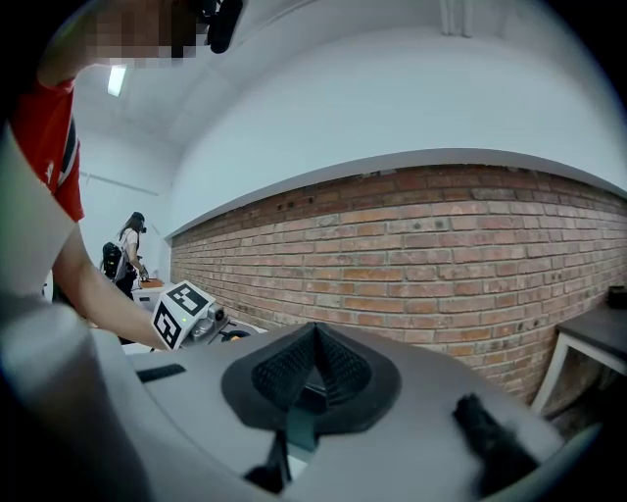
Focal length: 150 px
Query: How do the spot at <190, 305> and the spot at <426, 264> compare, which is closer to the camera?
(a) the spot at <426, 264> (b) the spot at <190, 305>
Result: (b) the spot at <190, 305>
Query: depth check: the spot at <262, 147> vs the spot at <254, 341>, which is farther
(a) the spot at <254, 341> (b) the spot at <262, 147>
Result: (b) the spot at <262, 147>
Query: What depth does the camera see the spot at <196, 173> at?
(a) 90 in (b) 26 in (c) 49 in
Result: (c) 49 in
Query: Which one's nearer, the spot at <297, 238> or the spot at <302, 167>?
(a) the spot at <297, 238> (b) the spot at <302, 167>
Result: (b) the spot at <302, 167>
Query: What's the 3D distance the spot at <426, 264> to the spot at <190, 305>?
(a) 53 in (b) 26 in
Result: (b) 26 in
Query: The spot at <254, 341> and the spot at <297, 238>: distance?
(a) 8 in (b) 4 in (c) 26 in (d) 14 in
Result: (c) 26 in
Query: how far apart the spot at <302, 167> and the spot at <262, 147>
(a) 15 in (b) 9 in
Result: (a) 15 in
